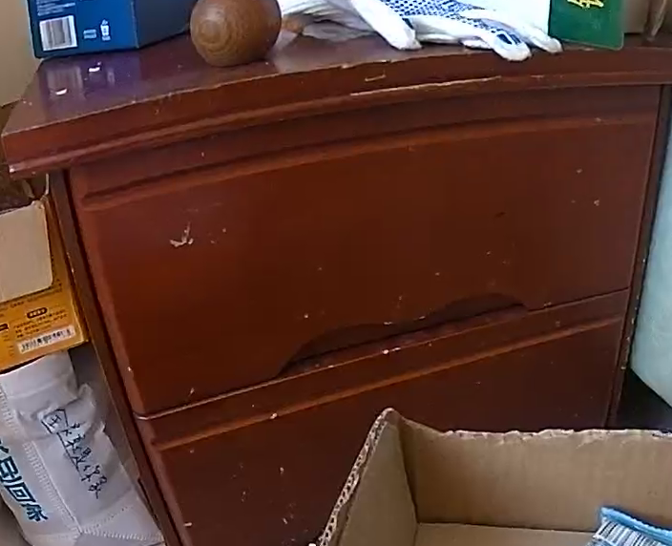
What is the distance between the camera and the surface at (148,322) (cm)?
The camera is 45.9 centimetres from the surface at (148,322).
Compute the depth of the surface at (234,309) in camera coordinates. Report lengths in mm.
The camera is 474 millimetres from the surface at (234,309).
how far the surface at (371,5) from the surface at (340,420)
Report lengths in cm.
It's about 30.4 centimetres.
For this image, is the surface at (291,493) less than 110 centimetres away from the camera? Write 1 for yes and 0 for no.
1
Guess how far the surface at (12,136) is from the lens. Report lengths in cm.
About 36.8 centimetres.
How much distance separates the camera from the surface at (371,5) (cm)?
Around 43.4 centimetres.
